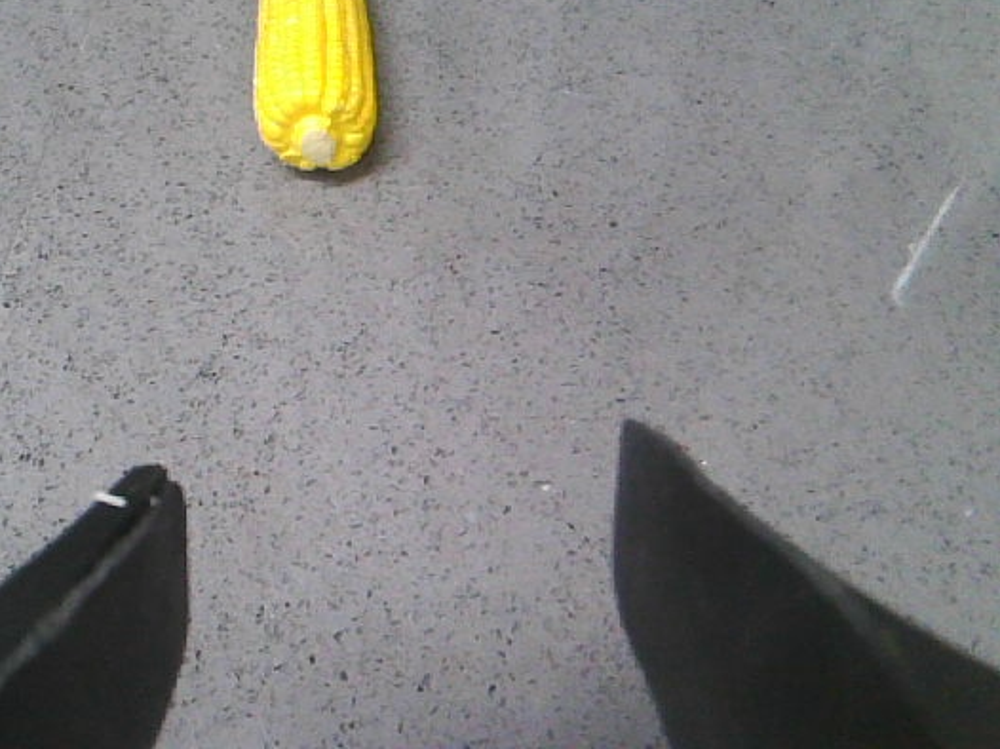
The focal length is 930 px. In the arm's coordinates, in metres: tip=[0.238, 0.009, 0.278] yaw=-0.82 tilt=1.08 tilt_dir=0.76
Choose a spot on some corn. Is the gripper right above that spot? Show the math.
Corn: at (312, 33)
Spot straight below the gripper: below the image
Gap right in the image ≈ -0.037 m
Gap up in the image ≈ 0.270 m
Image right, in the arm's axes = (cos(yaw), sin(yaw)) = (cos(-0.82), sin(-0.82)) = (0.682, -0.731)
Image up, in the arm's axes = (-sin(yaw), cos(yaw)) = (0.731, 0.682)
Move = gap right * image right + gap up * image up = -0.037 * (0.682, -0.731) + 0.270 * (0.731, 0.682) = (0.172, 0.211) m
Goal = tip + move = (0.238, 0.009) + (0.172, 0.211) = (0.410, 0.220) m
Length of the move = sqrt(0.172^2 + 0.211^2) = 0.272 m
Lined up (within 0.02 m)? 0.272 >= 0.02, so no
